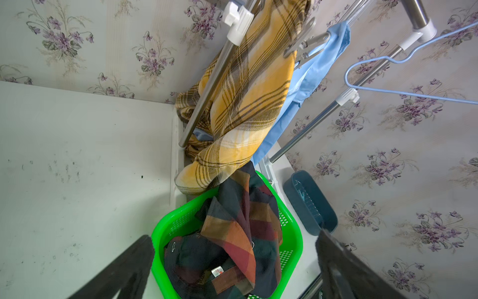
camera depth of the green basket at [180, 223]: 376 millimeters
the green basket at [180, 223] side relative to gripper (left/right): left
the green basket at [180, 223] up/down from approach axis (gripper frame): down 224 millimeters
